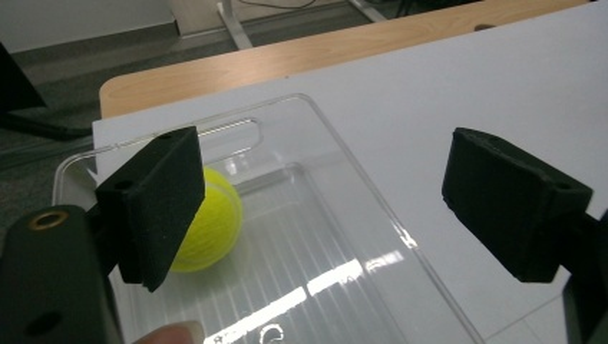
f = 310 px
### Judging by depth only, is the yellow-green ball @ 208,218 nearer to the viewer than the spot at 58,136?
yep

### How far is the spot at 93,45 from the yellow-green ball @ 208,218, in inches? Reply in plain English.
The distance separating the spot at 93,45 and the yellow-green ball @ 208,218 is roughly 70.3 inches.

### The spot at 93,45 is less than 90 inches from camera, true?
yep

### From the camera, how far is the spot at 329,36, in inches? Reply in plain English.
Along the camera's viewing axis, the spot at 329,36 is 17.7 inches out.

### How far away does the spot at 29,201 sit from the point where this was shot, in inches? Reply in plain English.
The range from the camera to the spot at 29,201 is 39.1 inches.

